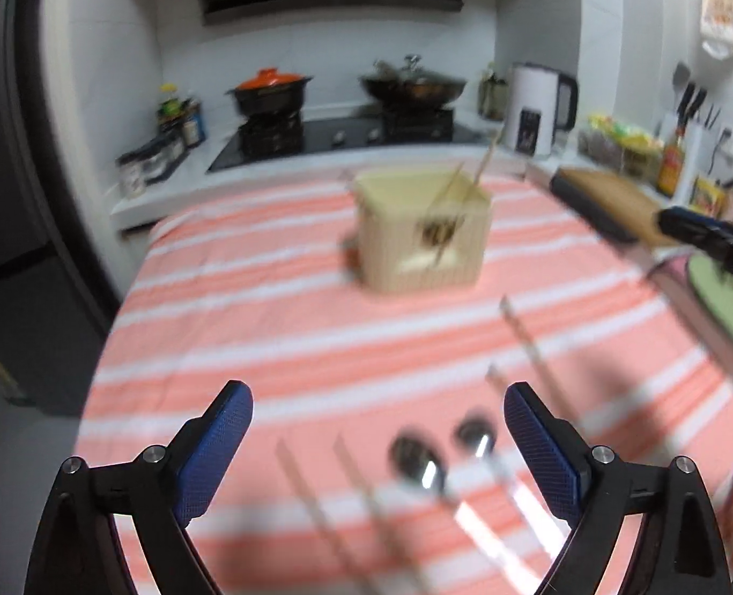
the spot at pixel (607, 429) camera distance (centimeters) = 26
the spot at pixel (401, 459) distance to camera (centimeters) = 26
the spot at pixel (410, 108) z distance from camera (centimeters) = 82
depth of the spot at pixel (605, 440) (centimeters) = 26
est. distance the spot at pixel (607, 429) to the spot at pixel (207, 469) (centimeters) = 37
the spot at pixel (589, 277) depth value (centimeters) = 44
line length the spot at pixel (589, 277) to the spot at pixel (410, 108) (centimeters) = 67
